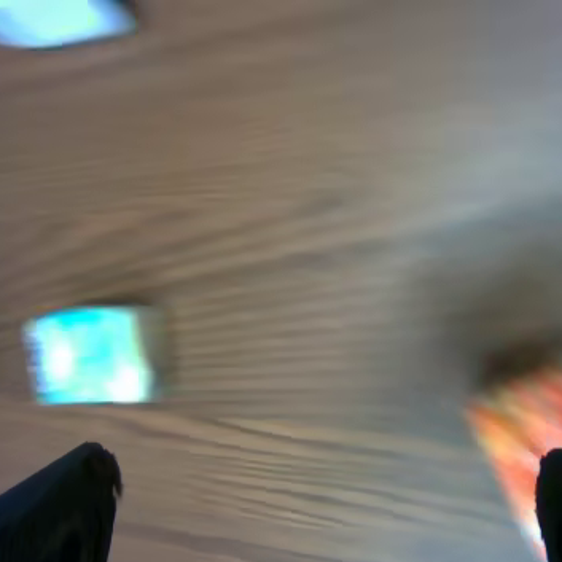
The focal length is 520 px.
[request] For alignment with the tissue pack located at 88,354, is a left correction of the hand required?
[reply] Yes.
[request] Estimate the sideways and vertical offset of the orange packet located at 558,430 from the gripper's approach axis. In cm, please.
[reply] Right 8.8 centimeters; down 6.8 centimeters.
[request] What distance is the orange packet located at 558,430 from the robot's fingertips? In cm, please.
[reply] 14.4 centimeters.
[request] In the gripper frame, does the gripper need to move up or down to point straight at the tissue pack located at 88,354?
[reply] Down.
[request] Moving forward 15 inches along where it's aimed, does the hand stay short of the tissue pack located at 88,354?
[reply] No.
